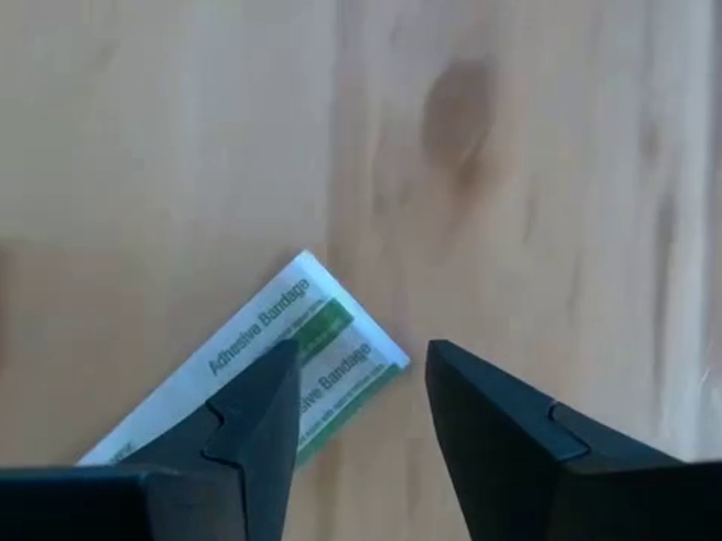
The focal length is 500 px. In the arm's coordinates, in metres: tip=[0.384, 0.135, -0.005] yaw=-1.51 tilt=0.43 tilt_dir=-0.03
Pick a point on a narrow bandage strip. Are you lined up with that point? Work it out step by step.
Narrow bandage strip: pixel (318, 330)
Going straight down, the gripper lands at: (371, 359)
Offset right in the picture: about -0.012 m
Offset up in the picture: about 0.007 m
Picture right, in the arm's axes = (cos(yaw), sin(yaw)) = (cos(-1.51), sin(-1.51)) = (0.061, -0.998)
Picture up, in the arm's axes = (-sin(yaw), cos(yaw)) = (0.998, 0.061)
Move = offset right * picture right + offset up * picture up = -0.012 * (0.061, -0.998) + 0.007 * (0.998, 0.061) = (0.006, 0.012) m
Target = tip + move = (0.384, 0.135) + (0.006, 0.012) = (0.390, 0.147) m
Length of the move = sqrt(0.006^2 + 0.012^2) = 0.013 m
Lined up (within 0.02 m)? 0.013 < 0.02, so yes
